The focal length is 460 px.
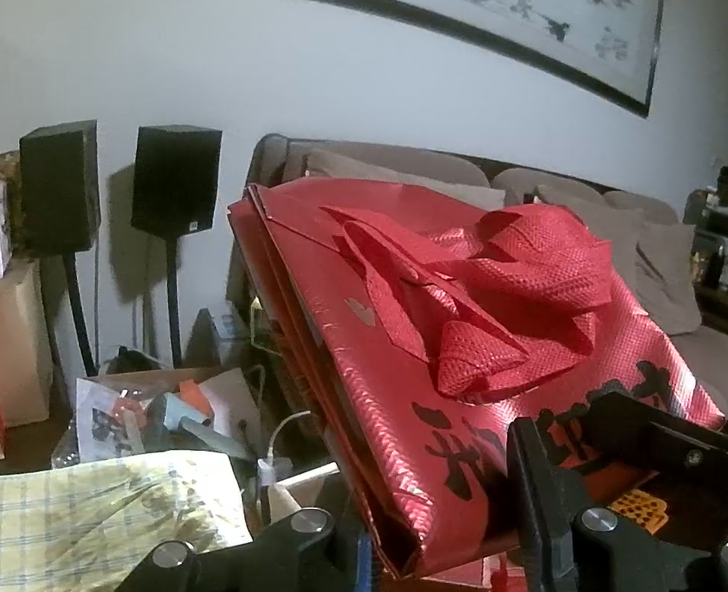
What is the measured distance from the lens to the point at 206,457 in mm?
467

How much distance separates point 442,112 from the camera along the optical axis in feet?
4.288

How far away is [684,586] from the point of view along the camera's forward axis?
0.050 m

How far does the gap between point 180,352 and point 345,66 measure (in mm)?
840

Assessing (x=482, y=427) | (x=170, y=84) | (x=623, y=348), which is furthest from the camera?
(x=170, y=84)

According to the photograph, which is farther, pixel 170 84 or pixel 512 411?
pixel 170 84

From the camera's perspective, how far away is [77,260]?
1.001 m

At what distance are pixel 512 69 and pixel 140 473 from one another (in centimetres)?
149.7

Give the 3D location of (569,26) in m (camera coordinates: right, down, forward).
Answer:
(0.704, -1.011, 1.382)

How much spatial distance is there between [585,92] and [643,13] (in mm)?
597

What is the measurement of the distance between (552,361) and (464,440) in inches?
1.69

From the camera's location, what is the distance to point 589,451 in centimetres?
11.5

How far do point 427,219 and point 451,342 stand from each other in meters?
0.048

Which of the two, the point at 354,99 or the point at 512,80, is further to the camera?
the point at 512,80

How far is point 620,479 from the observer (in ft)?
0.358

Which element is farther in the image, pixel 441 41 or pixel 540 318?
pixel 441 41

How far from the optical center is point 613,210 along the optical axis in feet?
4.641

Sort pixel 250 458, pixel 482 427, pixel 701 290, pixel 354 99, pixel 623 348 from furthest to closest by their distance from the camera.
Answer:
pixel 701 290
pixel 354 99
pixel 250 458
pixel 623 348
pixel 482 427

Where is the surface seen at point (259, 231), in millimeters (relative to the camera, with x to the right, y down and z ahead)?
(-30, -18, 130)

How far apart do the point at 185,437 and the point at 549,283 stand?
0.676 meters

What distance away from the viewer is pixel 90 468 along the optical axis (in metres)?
0.408

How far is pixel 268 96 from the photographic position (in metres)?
1.087

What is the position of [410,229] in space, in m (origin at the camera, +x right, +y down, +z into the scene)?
(0.014, -0.021, 0.143)
